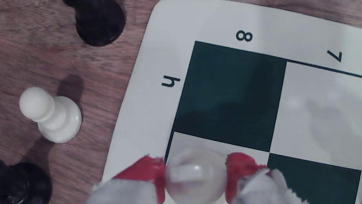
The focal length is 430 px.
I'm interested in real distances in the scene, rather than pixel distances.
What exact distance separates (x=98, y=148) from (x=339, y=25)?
10.9cm

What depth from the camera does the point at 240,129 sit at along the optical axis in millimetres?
157

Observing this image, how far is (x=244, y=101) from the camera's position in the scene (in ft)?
0.53

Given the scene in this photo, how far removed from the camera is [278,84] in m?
0.16

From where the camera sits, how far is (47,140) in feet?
0.55

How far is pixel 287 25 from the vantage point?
166mm

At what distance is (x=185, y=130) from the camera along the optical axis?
0.523 feet

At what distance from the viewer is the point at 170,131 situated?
160 millimetres

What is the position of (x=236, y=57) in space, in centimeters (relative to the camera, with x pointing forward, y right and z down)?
(16.5, 2.2, -1.7)

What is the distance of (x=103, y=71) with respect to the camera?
17.1 cm

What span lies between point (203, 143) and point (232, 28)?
4.8cm

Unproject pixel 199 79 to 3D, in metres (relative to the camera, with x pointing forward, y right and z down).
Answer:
(0.164, 0.007, -0.009)

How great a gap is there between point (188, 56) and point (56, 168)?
7.0cm

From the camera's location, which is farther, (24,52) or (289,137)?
(24,52)

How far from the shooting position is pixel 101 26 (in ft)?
0.54

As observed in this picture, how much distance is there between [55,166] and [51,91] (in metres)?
0.03

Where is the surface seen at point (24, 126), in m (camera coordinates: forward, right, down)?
(0.169, -0.066, 0.011)

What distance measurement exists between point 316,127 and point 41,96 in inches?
3.98

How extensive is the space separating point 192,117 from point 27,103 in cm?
6.2
